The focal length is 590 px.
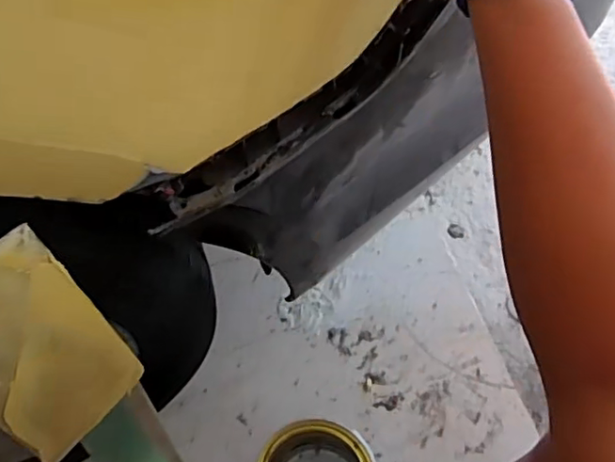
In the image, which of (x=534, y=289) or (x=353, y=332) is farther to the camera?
(x=353, y=332)

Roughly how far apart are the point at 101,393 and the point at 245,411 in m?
0.589

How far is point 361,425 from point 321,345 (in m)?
0.149

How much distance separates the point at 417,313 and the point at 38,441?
76.9cm

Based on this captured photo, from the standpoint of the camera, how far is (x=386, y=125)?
543 mm

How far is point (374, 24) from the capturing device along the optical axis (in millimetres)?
463

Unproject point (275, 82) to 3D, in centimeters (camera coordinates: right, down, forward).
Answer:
(-2.4, -11.0, 44.1)

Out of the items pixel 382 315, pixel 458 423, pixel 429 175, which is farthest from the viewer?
pixel 382 315

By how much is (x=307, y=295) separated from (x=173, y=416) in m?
0.302

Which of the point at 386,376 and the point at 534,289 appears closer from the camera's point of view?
the point at 534,289

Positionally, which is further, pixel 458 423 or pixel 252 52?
pixel 458 423

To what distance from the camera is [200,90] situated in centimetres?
41.5

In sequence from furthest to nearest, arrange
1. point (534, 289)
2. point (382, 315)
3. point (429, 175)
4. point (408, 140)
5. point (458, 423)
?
point (382, 315)
point (458, 423)
point (429, 175)
point (408, 140)
point (534, 289)

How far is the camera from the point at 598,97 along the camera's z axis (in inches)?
11.73

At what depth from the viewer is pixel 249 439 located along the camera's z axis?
936 millimetres

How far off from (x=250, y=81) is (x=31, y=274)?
0.650 ft

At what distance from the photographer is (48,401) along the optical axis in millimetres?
377

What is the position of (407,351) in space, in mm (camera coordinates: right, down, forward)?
(172, 206, 1013)

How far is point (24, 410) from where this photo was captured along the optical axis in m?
0.365

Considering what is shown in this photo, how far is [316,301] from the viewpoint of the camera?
1058mm

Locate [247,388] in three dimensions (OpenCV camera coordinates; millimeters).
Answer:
(-99, 261, 986)

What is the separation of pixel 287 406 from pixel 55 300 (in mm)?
667

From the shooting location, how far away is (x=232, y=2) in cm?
39.2
